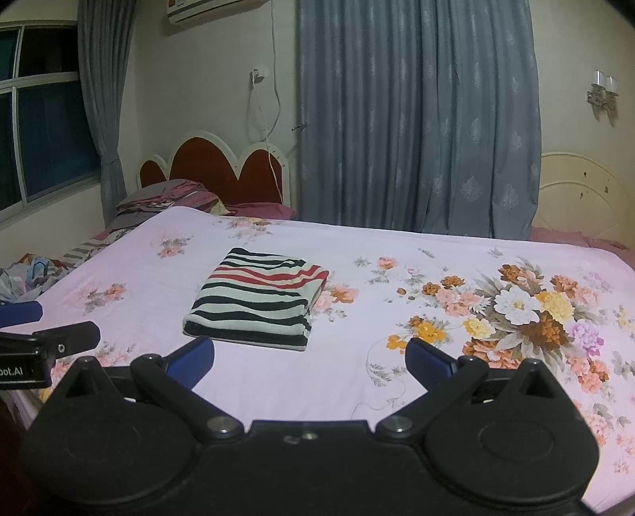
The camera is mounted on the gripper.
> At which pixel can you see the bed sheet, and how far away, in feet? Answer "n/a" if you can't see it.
[397, 357], 1.4ft
